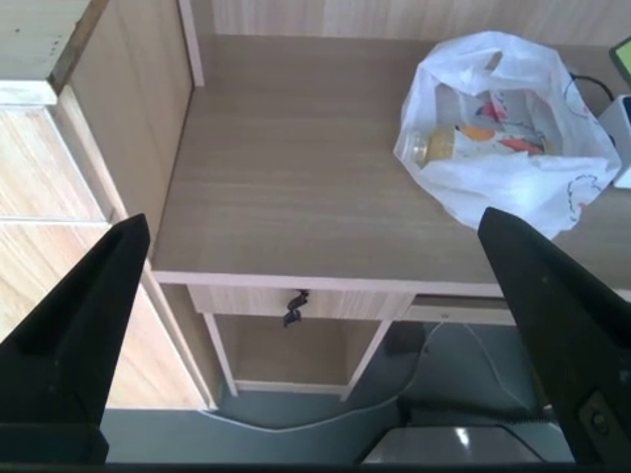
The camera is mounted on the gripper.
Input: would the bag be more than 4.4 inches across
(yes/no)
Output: Yes
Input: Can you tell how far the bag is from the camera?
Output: 24.2 inches
